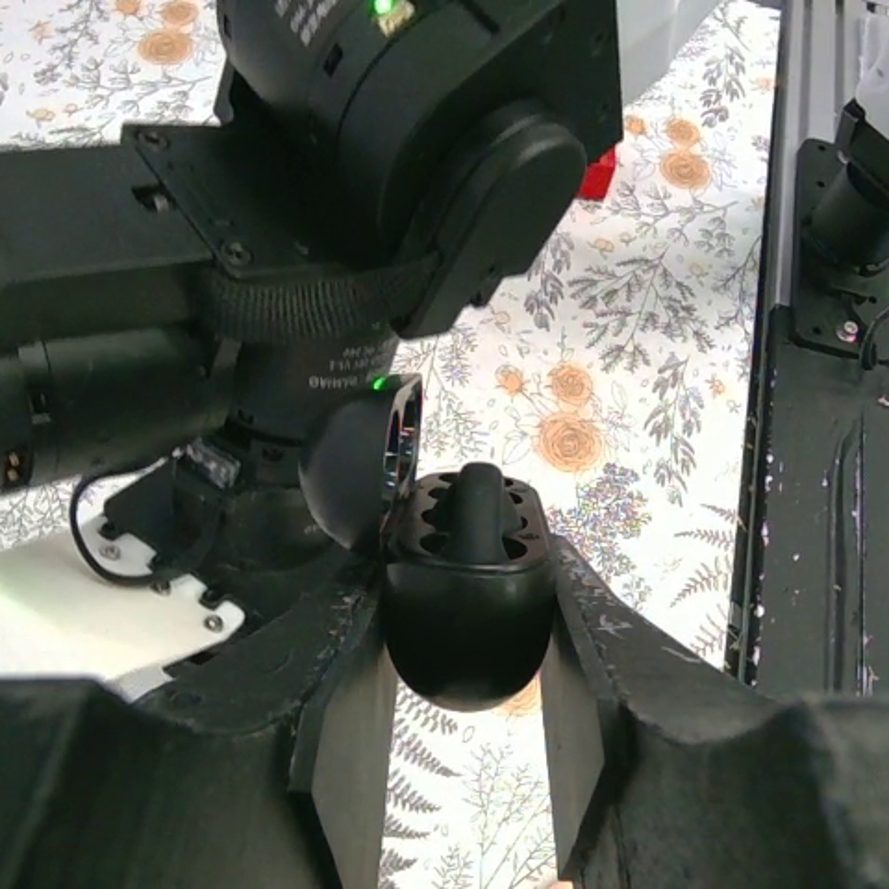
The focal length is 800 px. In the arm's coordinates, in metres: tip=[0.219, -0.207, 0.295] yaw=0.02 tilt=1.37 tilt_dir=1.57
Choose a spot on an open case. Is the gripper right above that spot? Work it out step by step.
Open case: pixel (465, 630)
Going straight down, the gripper lands at: (468, 552)
Gap right in the picture ≈ -0.004 m
Gap up in the picture ≈ -0.027 m
Picture right, in the arm's axes = (cos(yaw), sin(yaw)) = (cos(0.02), sin(0.02)) = (1.000, 0.020)
Picture up, in the arm's axes = (-sin(yaw), cos(yaw)) = (-0.020, 1.000)
Move = gap right × picture right + gap up × picture up = -0.004 × (1.000, 0.020) + (-0.027) × (-0.020, 1.000) = (-0.003, -0.027) m
Target = tip + move = (0.219, -0.207) + (-0.003, -0.027) = (0.216, -0.234) m
Length of the move = √((-0.003)² + (-0.027)²) = 0.027 m
Lined up (within 0.02 m)? 0.027 ≥ 0.02, so no
